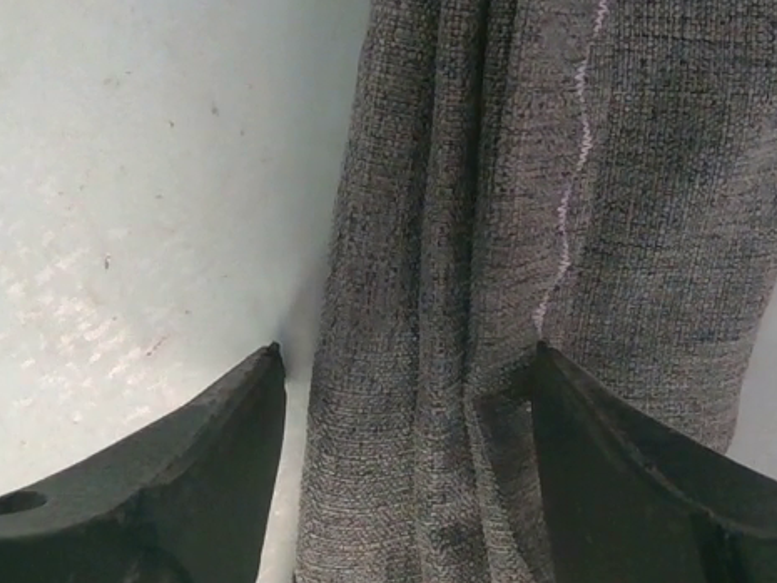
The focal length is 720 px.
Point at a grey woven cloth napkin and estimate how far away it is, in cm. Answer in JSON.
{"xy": [612, 22], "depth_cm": 12.6}
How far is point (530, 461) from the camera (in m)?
0.147
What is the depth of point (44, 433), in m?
0.150
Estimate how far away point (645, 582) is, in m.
0.075
